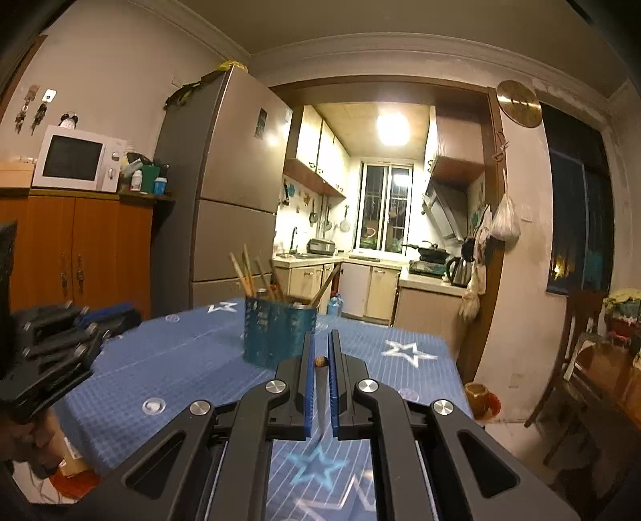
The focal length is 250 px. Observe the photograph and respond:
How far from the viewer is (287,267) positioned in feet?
6.044

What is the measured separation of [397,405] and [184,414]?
6.7cm

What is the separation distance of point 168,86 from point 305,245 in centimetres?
256.4

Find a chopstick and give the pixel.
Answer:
[321,362]

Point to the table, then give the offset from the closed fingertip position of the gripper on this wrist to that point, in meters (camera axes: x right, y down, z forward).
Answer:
(168,373), offset (-0.270, 0.143, 0.227)

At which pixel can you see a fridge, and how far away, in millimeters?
[228, 209], 1047 millimeters

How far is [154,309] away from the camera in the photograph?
110.7cm

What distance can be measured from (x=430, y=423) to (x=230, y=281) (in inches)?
45.94

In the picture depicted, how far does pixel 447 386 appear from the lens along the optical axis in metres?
0.414

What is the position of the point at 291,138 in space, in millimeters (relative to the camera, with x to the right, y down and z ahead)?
(-247, -1194, 1952)

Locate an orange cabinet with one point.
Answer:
(76, 249)

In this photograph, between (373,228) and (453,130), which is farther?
(373,228)

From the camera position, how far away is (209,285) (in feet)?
3.347

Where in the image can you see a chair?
[559, 366]

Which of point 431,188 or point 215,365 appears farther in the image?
point 431,188

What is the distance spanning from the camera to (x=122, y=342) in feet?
1.336

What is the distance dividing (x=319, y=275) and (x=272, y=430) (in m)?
2.376

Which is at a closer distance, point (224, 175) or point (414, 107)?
point (224, 175)

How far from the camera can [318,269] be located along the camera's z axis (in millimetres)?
2395

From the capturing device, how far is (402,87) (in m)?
1.216

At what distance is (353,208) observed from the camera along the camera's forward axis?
353.7 centimetres

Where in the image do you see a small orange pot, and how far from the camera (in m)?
[479,395], 0.947 m

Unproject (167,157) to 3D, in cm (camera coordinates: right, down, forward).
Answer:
(-82.2, -62.7, 104.2)
